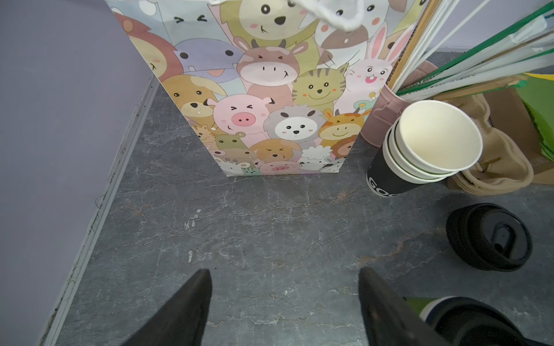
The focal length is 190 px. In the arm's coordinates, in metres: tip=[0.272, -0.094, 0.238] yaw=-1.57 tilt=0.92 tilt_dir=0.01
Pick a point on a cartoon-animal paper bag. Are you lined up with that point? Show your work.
Cartoon-animal paper bag: pixel (272, 82)
Going straight down, the gripper lands at: (280, 275)
Offset right in the picture ≈ -0.006 m
Offset up in the picture ≈ 0.154 m
Picture right, in the arm's axes = (cos(yaw), sin(yaw)) = (cos(-1.57), sin(-1.57)) = (0.001, -1.000)
Picture up, in the arm's axes = (-sin(yaw), cos(yaw)) = (1.000, 0.001)
Move = offset right × picture right + offset up × picture up = -0.006 × (0.001, -1.000) + 0.154 × (1.000, 0.001) = (0.154, 0.006) m
New position = tip + move = (0.272, -0.094) + (0.154, 0.006) = (0.426, -0.088) m
Length of the move = √(0.154² + 0.006²) = 0.154 m
Lined up (within 0.02 m)? 0.154 ≥ 0.02, so no
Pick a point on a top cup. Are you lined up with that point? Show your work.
Top cup: pixel (439, 141)
Going straight down, the gripper lands at: (280, 275)
Offset right in the picture ≈ 0.202 m
Offset up in the picture ≈ 0.142 m
Picture right, in the arm's axes = (cos(yaw), sin(yaw)) = (cos(-1.57), sin(-1.57)) = (0.001, -1.000)
Picture up, in the arm's axes = (-sin(yaw), cos(yaw)) = (1.000, 0.001)
Move = offset right × picture right + offset up × picture up = 0.202 × (0.001, -1.000) + 0.142 × (1.000, 0.001) = (0.142, -0.202) m
New position = tip + move = (0.272, -0.094) + (0.142, -0.202) = (0.414, -0.296) m
Length of the move = √(0.142² + (-0.202)²) = 0.247 m
Lined up (within 0.02 m)? 0.247 ≥ 0.02, so no
